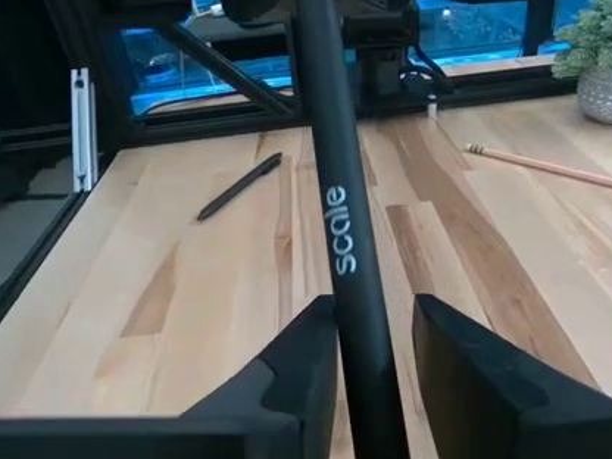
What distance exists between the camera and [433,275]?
35.3 centimetres

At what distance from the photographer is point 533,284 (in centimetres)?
33.0

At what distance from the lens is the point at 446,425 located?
8.1 centimetres

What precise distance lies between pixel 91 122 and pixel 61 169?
8.4 cm

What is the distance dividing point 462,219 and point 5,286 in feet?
1.289

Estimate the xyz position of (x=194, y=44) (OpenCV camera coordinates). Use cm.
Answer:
(-13.1, -21.9, 57.4)

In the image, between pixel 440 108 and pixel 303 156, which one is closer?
pixel 303 156

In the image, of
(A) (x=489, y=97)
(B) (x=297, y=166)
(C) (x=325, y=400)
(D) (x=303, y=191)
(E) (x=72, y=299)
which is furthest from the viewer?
(A) (x=489, y=97)

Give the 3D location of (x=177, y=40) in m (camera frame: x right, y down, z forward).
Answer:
(-0.150, -0.223, 0.570)

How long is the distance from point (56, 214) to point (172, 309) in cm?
23.1

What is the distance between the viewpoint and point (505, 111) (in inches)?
23.05

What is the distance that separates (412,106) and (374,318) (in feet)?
1.820

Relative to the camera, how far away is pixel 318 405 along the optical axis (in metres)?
0.069

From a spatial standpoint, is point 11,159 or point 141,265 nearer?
point 141,265

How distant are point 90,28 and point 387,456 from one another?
60.6 centimetres

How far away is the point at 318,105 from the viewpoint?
10.4 cm

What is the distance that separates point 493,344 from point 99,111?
62.4 cm

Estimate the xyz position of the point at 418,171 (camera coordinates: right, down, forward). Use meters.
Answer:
(0.118, -0.060, 0.490)

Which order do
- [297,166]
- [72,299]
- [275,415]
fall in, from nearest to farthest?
1. [275,415]
2. [72,299]
3. [297,166]

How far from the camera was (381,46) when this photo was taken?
0.582 metres

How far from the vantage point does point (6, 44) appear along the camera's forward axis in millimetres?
2183

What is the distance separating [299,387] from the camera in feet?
0.210

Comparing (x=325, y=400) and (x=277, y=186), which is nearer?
(x=325, y=400)
